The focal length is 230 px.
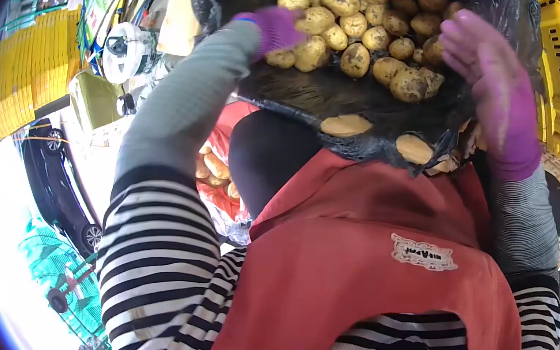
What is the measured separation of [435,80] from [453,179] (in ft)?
0.84

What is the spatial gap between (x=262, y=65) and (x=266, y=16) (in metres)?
0.25

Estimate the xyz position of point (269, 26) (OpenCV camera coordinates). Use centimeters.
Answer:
(-2.1, -19.3, 24.9)

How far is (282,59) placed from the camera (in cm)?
46.3

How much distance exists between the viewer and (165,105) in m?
0.21

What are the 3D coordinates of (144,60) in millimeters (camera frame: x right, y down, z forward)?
(-599, -463, 736)

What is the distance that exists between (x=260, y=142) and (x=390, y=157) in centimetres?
19.4

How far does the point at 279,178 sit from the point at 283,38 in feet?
0.70

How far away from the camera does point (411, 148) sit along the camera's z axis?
0.881 ft

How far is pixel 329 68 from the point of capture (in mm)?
594

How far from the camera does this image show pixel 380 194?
0.999 feet

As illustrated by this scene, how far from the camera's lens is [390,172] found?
1.065 ft

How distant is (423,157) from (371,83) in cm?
35.3

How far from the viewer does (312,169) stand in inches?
12.25

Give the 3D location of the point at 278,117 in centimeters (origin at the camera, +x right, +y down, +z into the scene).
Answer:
(-0.3, -8.9, 34.1)

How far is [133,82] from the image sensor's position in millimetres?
980

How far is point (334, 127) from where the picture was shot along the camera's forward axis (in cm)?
29.8

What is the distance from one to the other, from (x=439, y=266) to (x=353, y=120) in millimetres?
234
